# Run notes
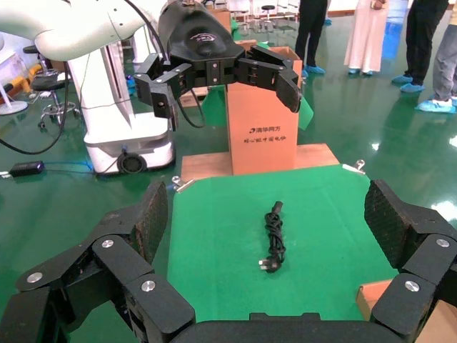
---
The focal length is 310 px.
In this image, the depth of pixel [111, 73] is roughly 211 centimeters.
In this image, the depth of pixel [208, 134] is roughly 289 centimeters.
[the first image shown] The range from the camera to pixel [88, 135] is 231 centimeters.
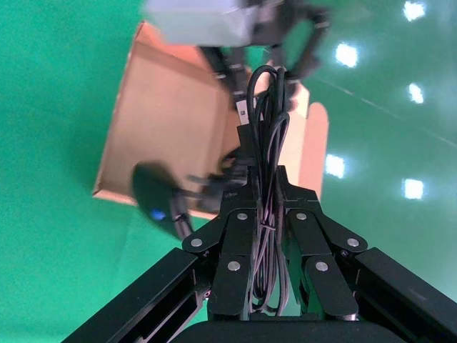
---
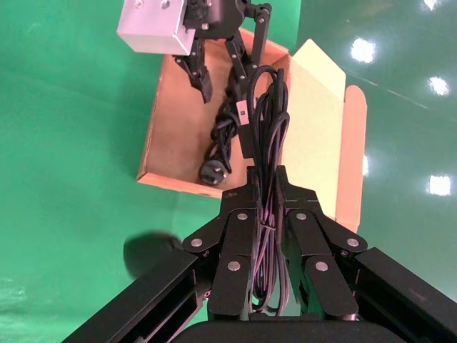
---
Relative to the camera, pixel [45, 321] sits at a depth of 34 centimeters.
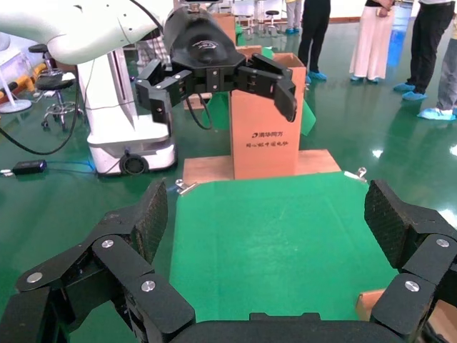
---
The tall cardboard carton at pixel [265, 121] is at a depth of 189 centimeters.
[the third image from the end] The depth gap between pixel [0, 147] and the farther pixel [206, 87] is 13 centimeters.
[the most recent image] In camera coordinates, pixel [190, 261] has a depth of 75 centimeters.
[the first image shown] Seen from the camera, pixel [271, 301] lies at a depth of 62 centimeters.
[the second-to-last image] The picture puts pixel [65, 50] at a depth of 39 centimeters.
